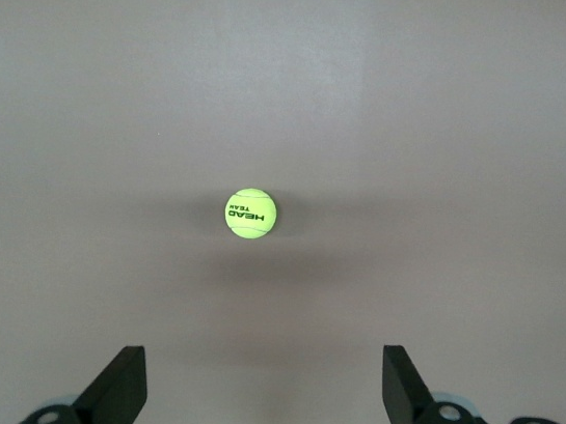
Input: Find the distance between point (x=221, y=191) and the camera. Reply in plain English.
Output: The photo places point (x=221, y=191) at a depth of 53.7 centimeters.
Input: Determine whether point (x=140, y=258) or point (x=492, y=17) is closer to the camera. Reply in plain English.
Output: Of point (x=140, y=258) and point (x=492, y=17), the one in front from the camera's view is point (x=492, y=17).
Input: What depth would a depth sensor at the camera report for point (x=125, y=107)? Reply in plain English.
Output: From the viewpoint of this photo, point (x=125, y=107) is 50.9 centimeters away.
